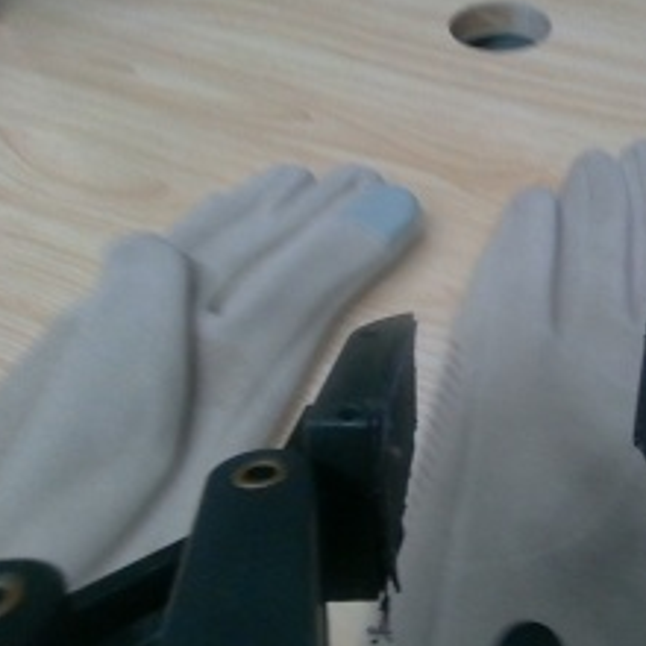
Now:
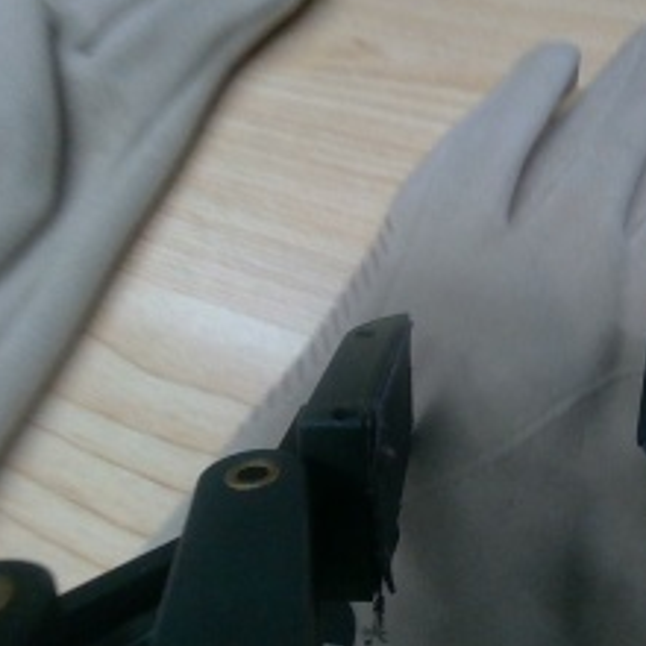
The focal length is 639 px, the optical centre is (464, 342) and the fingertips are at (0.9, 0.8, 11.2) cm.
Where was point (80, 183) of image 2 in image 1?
[199, 440]
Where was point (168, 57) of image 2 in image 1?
[285, 316]
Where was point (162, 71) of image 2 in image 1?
[278, 329]
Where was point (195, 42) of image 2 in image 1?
[308, 300]
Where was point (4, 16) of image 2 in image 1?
[154, 286]
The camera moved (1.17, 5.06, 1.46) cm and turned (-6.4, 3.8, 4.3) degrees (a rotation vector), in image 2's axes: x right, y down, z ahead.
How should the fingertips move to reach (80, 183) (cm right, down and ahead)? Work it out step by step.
In image 1: (199, 440)
Lens distortion: small
Without the rotation = (199, 440) rotated by (6.4, -3.8, -4.3) degrees = (157, 391)
Disparity in y = 391 - 183 = 208 px
Pixels from centre = 391 - 342 = 49 px
Depth = (focal length * move down - pixels from centre * move ahead) / disparity = (639 * 5.06 - 49 * 1.46) / 208 = (3233.34 - 71.54) / 208 = 3161.8 / 208 = 15.2 cm
Right of the camera = (x - centre x) * depth / focal length = (80 - 464) * 15.2 / 639 = -9.1 cm
Down from the camera = (y - centre y) * depth / focal length = (183 - 342) * 15.2 / 639 = -3.8 cm
Offset = (right, down, depth) - fingertips = (-9.1, -3.8, 15.2) - (0.9, 0.8, 11.2) = (-10.0, -4.6, 4.0) cm
If I closed now, would that point be between the fingertips? no
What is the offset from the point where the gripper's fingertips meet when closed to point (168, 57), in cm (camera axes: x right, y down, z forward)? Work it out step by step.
In image 1: (285, 316)
Lens distortion: small
Without the rotation = (285, 316) rotated by (6.4, -3.8, -4.3) degrees = (232, 258)
Disparity in y = 258 - 57 = 201 px
Pixels from centre = 258 - 342 = -84 px
Depth = (focal length * move down - pixels from centre * move ahead) / disparity = (639 * 5.06 - (-84) * 1.46) / 201 = (3233.34 - (-122.64)) / 201 = 3355.98 / 201 = 16.7 cm
Right of the camera = (x - centre x) * depth / focal length = (168 - 464) * 16.7 / 639 = -7.7 cm
Down from the camera = (y - centre y) * depth / focal length = (57 - 342) * 16.7 / 639 = -7.4 cm
Offset = (right, down, depth) - fingertips = (-7.7, -7.4, 16.7) - (0.9, 0.8, 11.2) = (-8.6, -8.2, 5.5) cm
If I closed now, would that point be between the fingertips? no
